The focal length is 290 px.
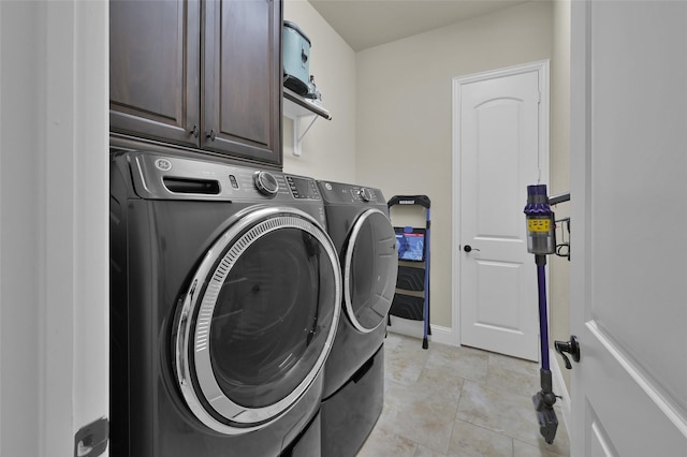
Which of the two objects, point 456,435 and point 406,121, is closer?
point 456,435

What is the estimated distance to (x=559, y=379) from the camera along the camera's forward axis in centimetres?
190

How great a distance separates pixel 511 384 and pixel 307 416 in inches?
68.5

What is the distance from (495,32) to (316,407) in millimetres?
3121

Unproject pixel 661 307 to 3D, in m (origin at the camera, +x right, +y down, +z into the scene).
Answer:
(0.48, 0.12, 0.43)

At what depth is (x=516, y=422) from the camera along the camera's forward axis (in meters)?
1.67

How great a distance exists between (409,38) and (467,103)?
3.06 feet

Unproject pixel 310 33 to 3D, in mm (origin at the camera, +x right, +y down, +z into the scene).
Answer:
(-282, -1677, 2459)

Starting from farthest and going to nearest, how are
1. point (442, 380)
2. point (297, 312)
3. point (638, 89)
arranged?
point (442, 380), point (297, 312), point (638, 89)

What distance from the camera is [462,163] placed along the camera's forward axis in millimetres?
2635

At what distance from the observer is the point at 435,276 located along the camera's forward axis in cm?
278

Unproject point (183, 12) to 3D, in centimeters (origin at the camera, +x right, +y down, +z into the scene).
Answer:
(-61, -82, 108)

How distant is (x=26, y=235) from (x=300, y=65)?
6.03ft

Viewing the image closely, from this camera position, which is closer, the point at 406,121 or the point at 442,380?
the point at 442,380

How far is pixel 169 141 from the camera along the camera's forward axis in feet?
3.47

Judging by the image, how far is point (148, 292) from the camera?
61 centimetres

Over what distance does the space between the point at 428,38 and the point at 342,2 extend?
36.0 inches

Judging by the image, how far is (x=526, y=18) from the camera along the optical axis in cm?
237

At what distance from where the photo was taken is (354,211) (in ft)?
4.43

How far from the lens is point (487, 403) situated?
1.83 meters

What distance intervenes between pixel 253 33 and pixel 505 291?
8.52 feet

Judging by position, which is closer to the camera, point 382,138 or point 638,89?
point 638,89

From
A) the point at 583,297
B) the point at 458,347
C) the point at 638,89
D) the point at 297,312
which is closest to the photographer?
the point at 638,89
